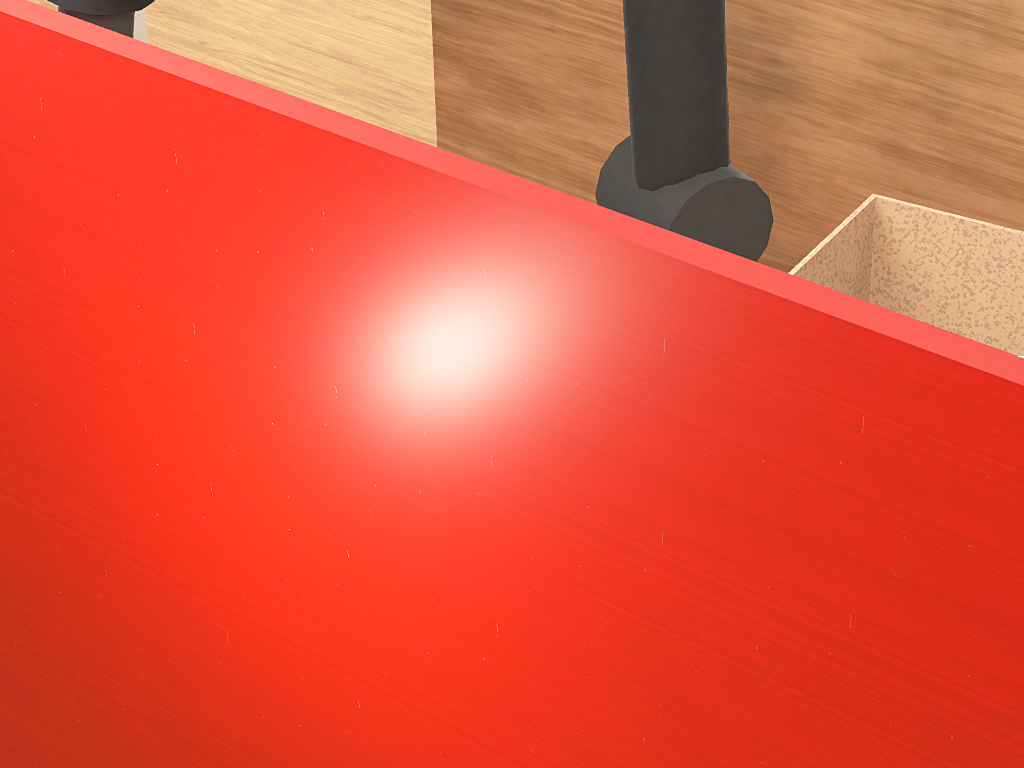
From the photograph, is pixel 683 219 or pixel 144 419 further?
pixel 683 219

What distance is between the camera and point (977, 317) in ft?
6.23

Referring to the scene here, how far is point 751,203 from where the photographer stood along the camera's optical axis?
1984 millimetres

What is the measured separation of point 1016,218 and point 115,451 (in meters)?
1.07

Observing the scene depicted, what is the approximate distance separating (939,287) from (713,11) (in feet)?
0.91

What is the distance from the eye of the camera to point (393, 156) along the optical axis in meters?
1.27

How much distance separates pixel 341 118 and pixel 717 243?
2.384 ft

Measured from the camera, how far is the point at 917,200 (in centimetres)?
239.3

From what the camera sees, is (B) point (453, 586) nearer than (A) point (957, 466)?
No

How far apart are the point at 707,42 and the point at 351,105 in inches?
106.52

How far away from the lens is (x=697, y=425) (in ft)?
3.97

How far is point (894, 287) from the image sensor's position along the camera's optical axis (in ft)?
6.33

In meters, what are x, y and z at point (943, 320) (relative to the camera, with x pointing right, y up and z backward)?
(0.336, 0.049, -1.918)

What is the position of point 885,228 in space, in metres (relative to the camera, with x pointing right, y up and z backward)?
(0.289, 0.120, -1.907)

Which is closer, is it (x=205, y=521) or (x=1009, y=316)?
(x=205, y=521)

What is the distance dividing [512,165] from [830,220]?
0.42 meters

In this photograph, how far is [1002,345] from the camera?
1899mm

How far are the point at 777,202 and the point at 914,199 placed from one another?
0.549ft

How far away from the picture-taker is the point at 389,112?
178.51 inches

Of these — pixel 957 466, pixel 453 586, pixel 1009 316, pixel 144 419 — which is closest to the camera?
pixel 957 466

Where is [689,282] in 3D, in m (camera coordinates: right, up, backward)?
(0.084, 0.048, -1.171)

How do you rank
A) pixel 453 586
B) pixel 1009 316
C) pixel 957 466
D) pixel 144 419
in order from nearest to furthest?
1. pixel 957 466
2. pixel 453 586
3. pixel 144 419
4. pixel 1009 316

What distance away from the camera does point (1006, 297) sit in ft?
6.16
